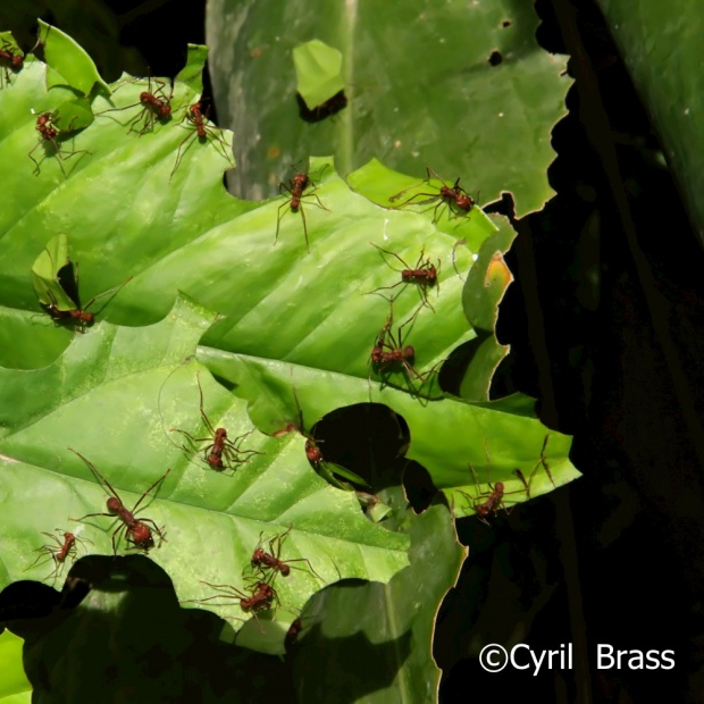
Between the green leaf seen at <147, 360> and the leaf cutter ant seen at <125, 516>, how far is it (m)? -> 0.023 metres.
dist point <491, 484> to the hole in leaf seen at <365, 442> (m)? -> 0.021 metres.
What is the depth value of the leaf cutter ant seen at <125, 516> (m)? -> 0.209 metres.
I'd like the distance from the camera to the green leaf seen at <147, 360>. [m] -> 0.214 metres.
